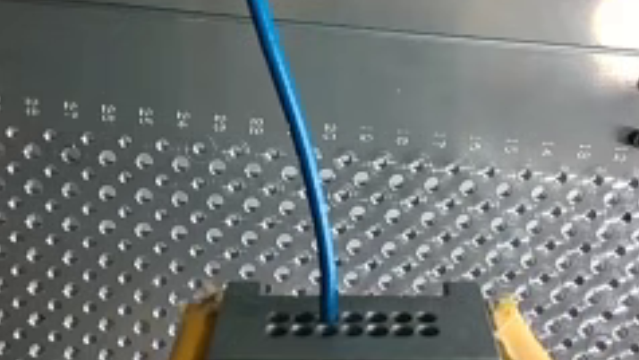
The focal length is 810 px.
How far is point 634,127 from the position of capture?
0.437 meters

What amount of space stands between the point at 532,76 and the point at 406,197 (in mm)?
93

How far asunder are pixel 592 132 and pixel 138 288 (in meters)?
0.269

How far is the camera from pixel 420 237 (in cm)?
45.6

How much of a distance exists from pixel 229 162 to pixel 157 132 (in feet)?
0.137

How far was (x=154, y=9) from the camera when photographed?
426 millimetres

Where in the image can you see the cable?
[283, 76]

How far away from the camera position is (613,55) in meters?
0.428

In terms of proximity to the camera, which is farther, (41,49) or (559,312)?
(559,312)

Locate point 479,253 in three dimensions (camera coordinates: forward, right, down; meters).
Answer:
(0.458, 0.091, 0.042)

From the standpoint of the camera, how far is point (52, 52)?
1.417ft

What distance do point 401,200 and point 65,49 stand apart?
19.6 cm

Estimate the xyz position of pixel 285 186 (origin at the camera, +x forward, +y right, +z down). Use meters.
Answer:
(0.449, -0.019, 0.004)

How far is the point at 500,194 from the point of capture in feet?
1.476

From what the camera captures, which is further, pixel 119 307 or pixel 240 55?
pixel 119 307

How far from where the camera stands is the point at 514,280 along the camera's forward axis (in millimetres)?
462

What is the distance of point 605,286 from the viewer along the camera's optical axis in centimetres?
46.2
